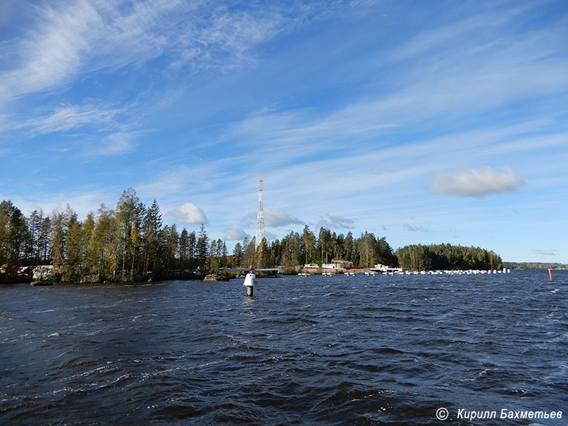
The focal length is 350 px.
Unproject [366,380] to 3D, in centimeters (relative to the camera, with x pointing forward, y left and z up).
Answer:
(1358, -323, -658)

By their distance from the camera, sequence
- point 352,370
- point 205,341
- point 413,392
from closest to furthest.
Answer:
point 413,392 < point 352,370 < point 205,341

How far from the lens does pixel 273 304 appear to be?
38.8 meters

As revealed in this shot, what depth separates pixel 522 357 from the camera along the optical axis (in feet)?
55.7

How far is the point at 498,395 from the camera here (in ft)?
40.1

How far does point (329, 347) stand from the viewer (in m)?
18.9

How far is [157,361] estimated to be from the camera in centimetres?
1594

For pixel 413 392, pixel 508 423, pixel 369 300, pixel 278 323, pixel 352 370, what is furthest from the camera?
pixel 369 300

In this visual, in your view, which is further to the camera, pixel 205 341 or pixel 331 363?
pixel 205 341

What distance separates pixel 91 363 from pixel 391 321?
2092 cm

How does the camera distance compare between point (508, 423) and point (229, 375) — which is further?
point (229, 375)

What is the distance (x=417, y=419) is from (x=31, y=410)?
11620mm

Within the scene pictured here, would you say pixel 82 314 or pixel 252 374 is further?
pixel 82 314

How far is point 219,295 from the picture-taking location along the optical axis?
5075 cm

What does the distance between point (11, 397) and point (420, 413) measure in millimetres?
13344

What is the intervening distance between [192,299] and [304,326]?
2403 cm

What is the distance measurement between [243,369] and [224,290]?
48763 millimetres

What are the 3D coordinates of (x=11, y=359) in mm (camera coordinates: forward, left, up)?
(16203, 12781, -6882)

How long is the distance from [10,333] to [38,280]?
208ft

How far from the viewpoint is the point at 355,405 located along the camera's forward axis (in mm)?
11242

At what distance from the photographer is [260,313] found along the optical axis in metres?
32.0

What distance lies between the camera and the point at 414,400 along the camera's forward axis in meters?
11.7

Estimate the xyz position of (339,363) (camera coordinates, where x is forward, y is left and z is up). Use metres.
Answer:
(15.73, -2.51, -6.87)
